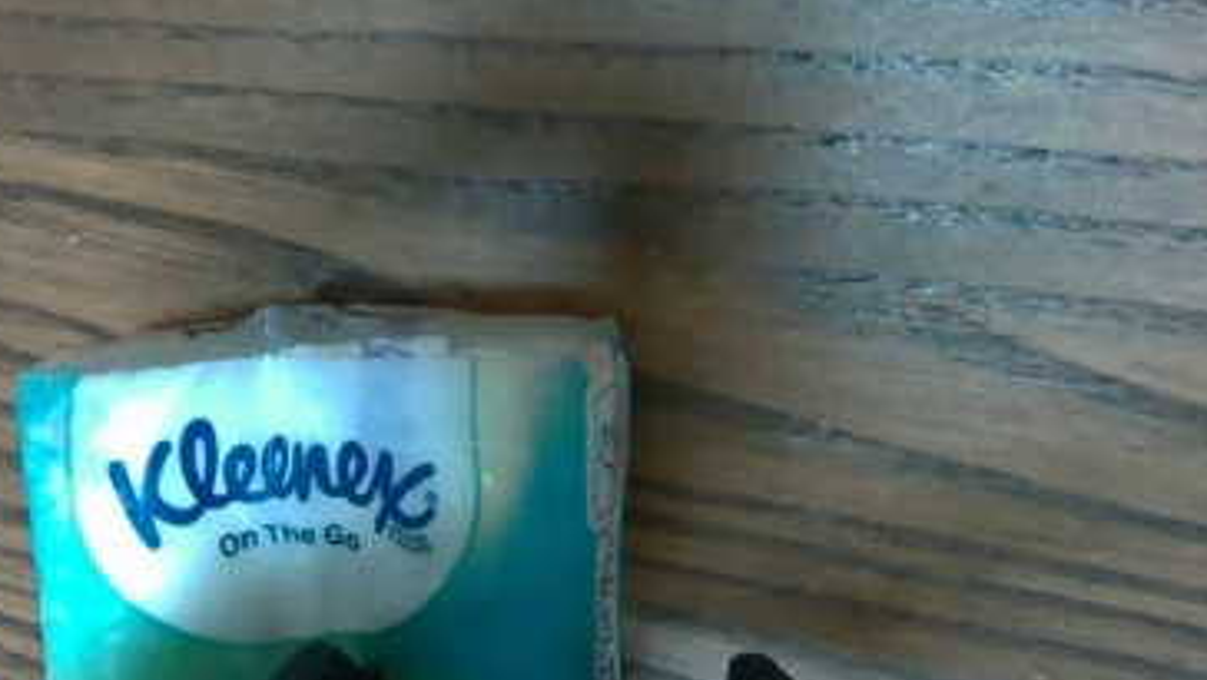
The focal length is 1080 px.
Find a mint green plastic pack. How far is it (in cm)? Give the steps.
Position in the image: (323, 472)
Edges: (41, 613), (618, 613)
Span in the image = 618 - 41 = 577 px
Physical span ≈ 5.1 cm
Distance = focal length · physical span / span in the image = 1080 · 5.1 / 577 = 9.5 cm
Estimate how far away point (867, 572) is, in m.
0.110
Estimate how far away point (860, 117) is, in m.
0.105
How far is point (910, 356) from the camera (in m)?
0.107
